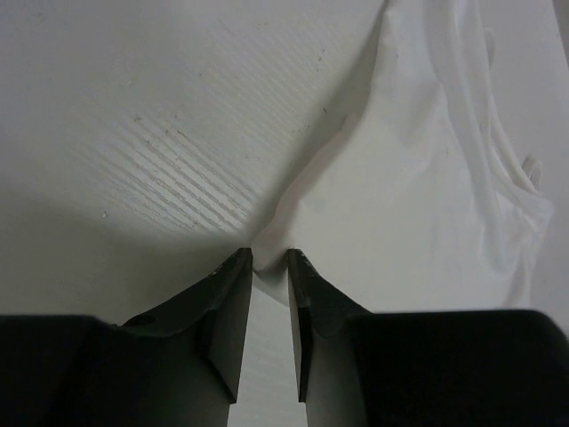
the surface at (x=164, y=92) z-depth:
122 millimetres
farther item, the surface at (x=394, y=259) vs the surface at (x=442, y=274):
the surface at (x=442, y=274)
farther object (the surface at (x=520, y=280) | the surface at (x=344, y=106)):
the surface at (x=520, y=280)
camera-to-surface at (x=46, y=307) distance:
110 millimetres
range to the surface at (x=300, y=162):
163 millimetres
